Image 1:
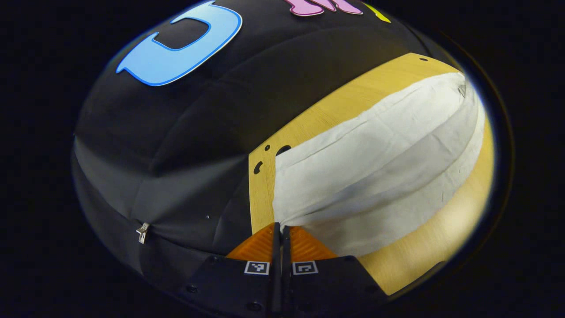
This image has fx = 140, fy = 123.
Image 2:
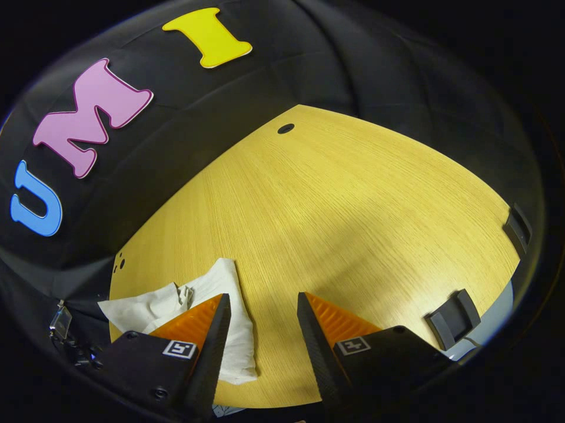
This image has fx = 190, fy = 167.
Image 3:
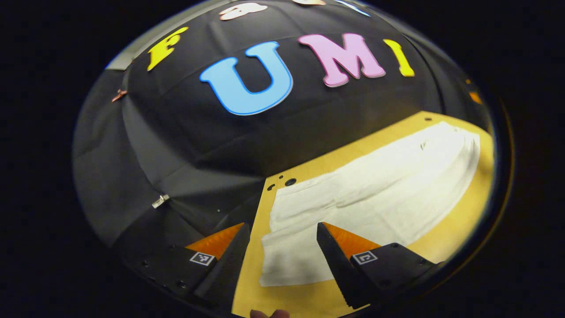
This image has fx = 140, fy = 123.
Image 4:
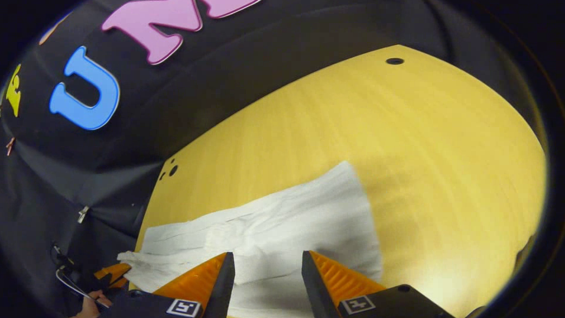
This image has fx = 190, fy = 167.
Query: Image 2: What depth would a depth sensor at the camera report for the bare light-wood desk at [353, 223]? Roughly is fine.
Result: 266 millimetres
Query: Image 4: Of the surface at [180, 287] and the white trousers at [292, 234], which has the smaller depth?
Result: the surface at [180, 287]
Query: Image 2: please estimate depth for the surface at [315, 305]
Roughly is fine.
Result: 123 millimetres
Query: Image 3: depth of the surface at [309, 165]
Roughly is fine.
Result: 682 millimetres
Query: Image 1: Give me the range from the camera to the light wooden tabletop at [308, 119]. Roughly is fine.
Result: 427 millimetres
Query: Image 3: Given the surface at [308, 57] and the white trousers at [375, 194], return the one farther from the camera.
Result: the surface at [308, 57]
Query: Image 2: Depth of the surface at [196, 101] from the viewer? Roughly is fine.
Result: 425 millimetres
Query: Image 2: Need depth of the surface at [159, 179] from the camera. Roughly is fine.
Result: 533 millimetres
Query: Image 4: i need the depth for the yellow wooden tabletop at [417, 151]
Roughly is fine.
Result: 241 millimetres
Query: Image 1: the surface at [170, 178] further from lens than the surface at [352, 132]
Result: yes
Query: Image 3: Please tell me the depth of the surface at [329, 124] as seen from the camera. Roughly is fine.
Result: 586 millimetres
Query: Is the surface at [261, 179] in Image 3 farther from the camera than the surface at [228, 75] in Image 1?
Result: yes
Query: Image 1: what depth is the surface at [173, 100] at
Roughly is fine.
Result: 244 millimetres
